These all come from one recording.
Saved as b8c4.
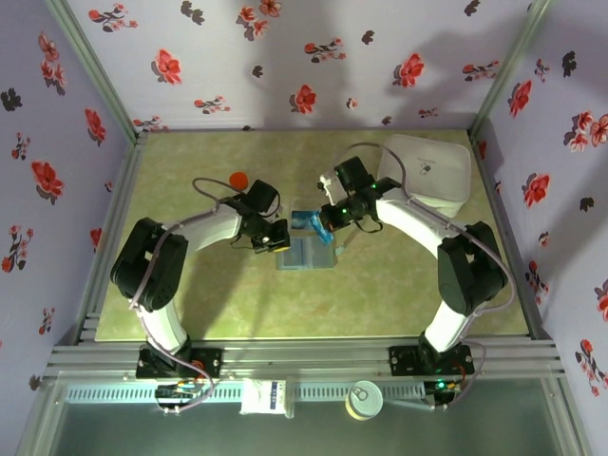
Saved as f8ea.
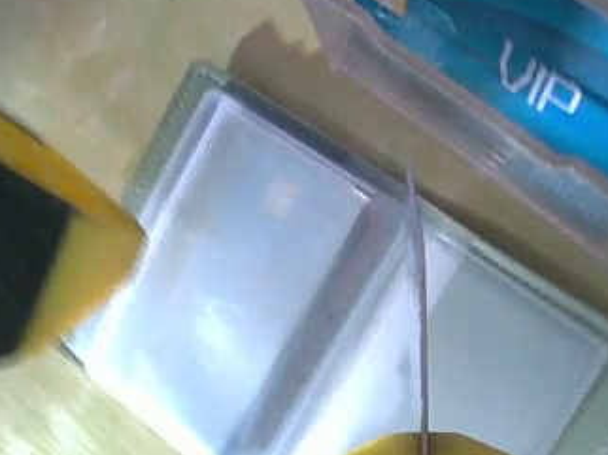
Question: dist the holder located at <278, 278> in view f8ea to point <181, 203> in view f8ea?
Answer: 3.9 cm

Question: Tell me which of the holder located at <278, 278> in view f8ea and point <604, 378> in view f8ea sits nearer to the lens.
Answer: point <604, 378> in view f8ea

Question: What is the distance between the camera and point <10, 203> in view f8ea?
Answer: 15.1 cm

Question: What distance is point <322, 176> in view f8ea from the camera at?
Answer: 20.1 cm

